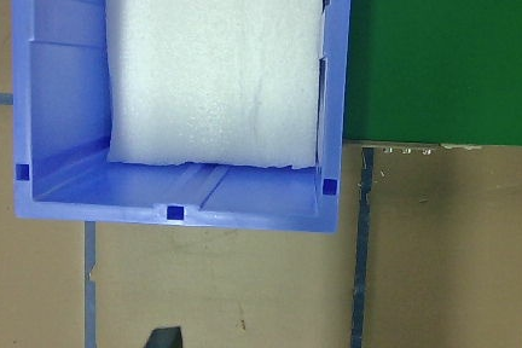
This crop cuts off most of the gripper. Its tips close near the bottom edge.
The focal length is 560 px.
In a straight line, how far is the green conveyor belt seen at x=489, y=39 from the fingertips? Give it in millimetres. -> Roughly 296 millimetres.
